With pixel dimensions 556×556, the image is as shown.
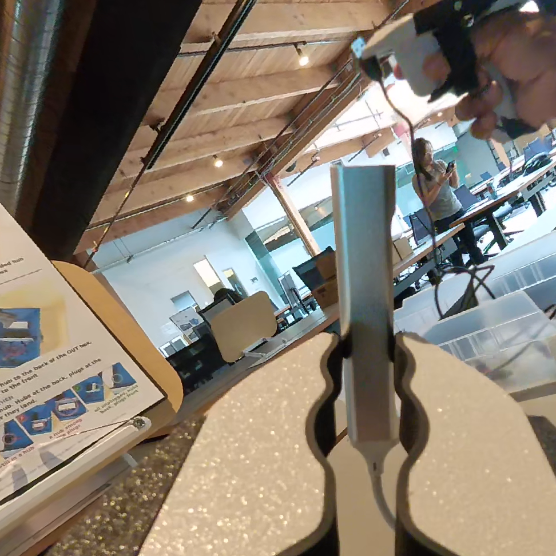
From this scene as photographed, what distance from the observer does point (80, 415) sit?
0.526 meters

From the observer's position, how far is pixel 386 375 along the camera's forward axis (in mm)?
133

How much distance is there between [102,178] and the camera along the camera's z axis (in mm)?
4163

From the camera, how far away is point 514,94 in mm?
414

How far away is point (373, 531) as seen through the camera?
335 millimetres

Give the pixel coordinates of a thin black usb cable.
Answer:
(410, 130)

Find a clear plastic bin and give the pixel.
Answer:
(504, 323)

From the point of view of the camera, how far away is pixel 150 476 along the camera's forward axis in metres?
0.080

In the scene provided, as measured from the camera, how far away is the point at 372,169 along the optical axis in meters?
0.122

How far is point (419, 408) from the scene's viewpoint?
88 millimetres
